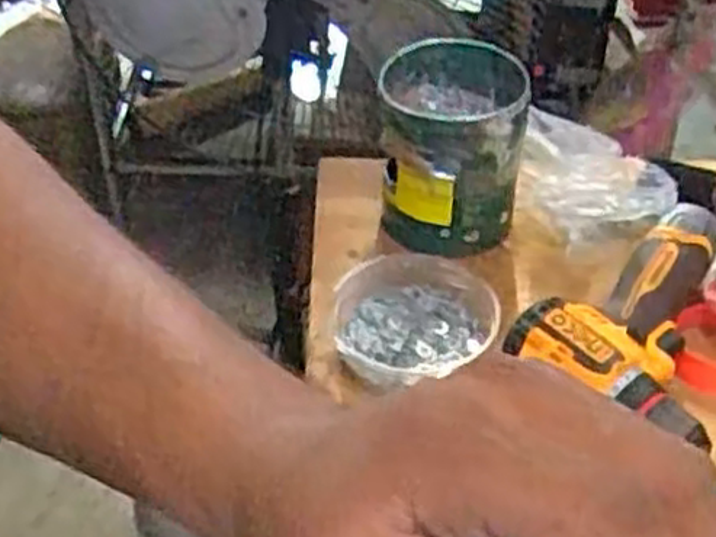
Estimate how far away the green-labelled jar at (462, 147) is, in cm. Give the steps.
Edge pixels: (453, 38), (453, 257)
Actual span: about 16.9 cm
Apparent span = 257 - 38 = 219 px
Focal length: about 1040 px
Distance = focal length * actual span / apparent span = 1040 * 16.9 / 219 = 80.3 cm
